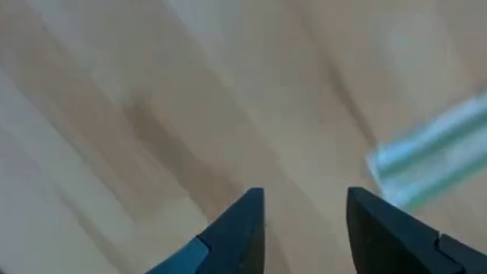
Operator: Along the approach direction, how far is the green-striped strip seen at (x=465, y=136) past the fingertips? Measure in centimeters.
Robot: 6.4 cm
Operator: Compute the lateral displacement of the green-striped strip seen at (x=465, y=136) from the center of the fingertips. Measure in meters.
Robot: right 0.074 m
